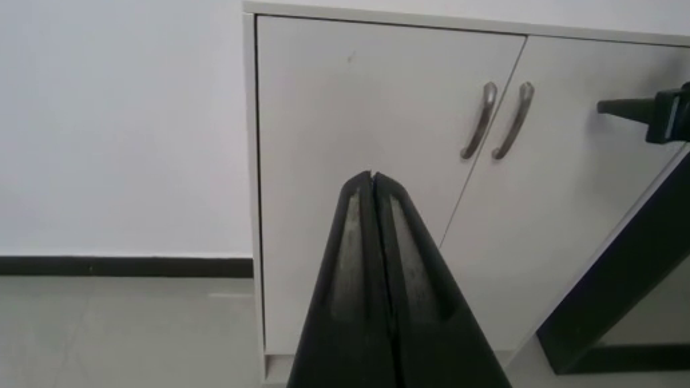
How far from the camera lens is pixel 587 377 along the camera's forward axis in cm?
93.2

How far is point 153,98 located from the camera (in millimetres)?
676

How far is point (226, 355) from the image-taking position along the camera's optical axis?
0.863 m

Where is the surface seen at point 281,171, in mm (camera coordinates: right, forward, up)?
(-64, 440, 22)

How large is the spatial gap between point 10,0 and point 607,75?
0.719m

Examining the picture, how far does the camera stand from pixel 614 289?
2.501 ft

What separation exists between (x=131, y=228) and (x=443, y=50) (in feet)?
2.403

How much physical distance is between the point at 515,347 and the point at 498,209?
40.2 centimetres

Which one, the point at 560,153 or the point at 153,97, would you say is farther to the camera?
the point at 153,97

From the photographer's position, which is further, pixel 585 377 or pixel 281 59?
pixel 585 377

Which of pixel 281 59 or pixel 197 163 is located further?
pixel 197 163

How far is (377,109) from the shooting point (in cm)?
40.5

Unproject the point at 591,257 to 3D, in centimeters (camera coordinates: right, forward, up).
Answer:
(34.8, 62.1, -9.0)

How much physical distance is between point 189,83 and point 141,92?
3.05 inches

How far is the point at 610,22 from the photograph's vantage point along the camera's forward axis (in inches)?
15.52

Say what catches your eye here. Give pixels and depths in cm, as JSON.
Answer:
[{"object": "handles", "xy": [486, 117], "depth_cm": 41.1}]

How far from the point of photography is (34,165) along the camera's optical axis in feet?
2.443

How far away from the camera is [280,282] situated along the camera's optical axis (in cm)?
57.3
